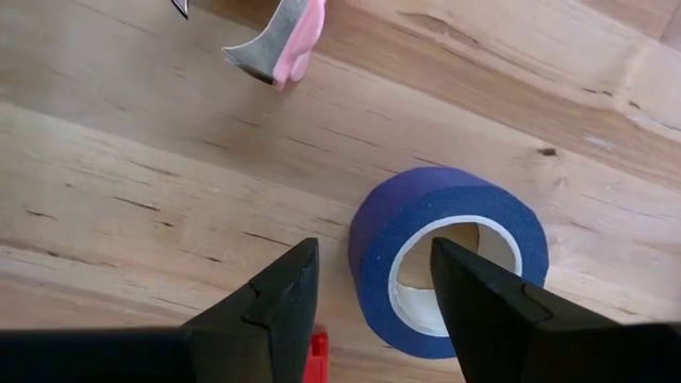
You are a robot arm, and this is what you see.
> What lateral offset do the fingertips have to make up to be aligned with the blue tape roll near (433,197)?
right 13 mm
